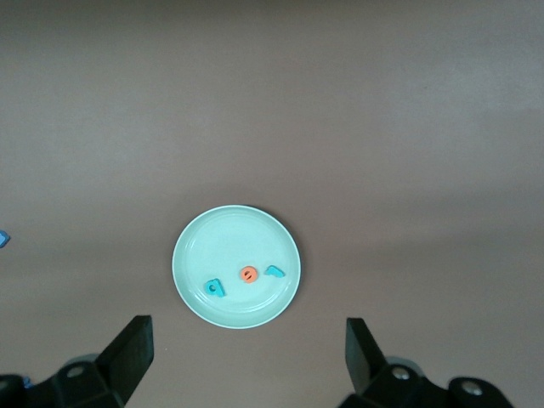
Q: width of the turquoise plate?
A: Approx. 197 mm.
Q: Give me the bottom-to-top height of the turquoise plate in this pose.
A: Approx. 18 mm.
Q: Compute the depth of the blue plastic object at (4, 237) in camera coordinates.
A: Approx. 529 mm.
